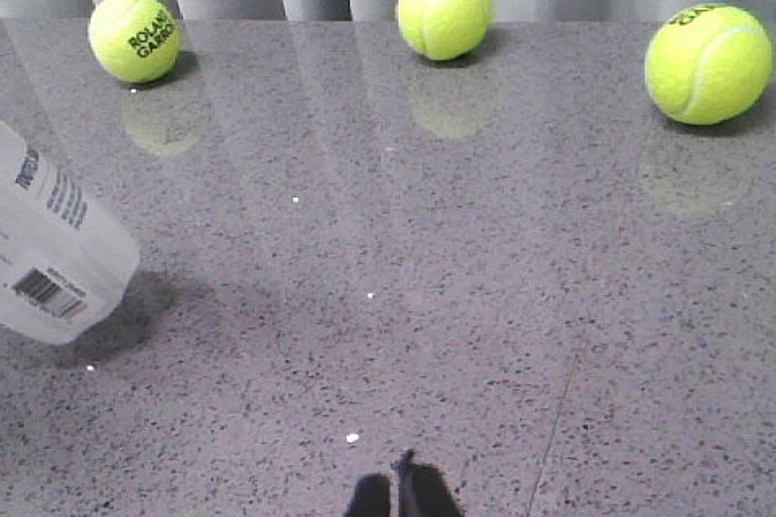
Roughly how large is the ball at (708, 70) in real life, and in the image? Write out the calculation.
Real size ≈ 6.2 cm
Opposite edges: (708, 4), (708, 123)
Size in pixels = 123 - 4 = 119 px
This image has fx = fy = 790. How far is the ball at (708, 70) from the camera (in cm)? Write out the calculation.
Distance from the camera = focal length × real size / size in pixels = 790 × 6.2 / 119 = 41.2 cm
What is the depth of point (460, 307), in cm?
37.4
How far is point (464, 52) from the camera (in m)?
0.571
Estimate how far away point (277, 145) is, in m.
0.530
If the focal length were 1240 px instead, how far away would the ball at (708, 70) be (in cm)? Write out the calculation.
Distance from the camera = focal length × real size / size in pixels = 1240 × 6.2 / 119 = 64.6 cm
